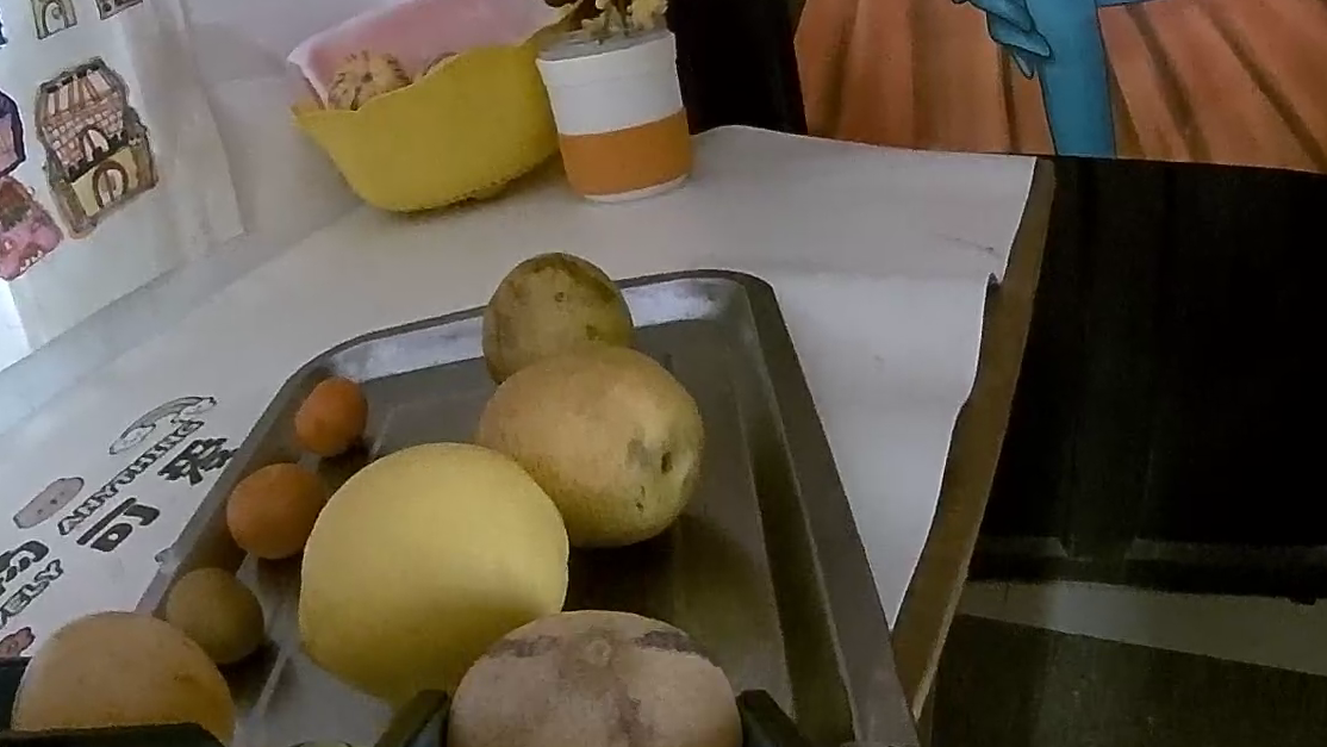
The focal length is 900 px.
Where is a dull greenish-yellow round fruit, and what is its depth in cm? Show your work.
Location: (554, 302)
Edge pixels: (484, 329), (618, 290)
Span in pixels = sqrt((618 - 484)^2 + (329 - 290)^2) = 140 px
Actual span: about 4.6 cm
Distance from the camera = focal length * actual span / span in pixels = 900 * 4.6 / 140 = 29.6 cm
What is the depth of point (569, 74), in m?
0.47
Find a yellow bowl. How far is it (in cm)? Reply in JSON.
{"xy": [467, 130], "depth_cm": 51.2}
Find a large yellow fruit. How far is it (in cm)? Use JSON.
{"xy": [441, 549], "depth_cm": 17.8}
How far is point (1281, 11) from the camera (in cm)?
52.8
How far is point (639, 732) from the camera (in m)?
0.12
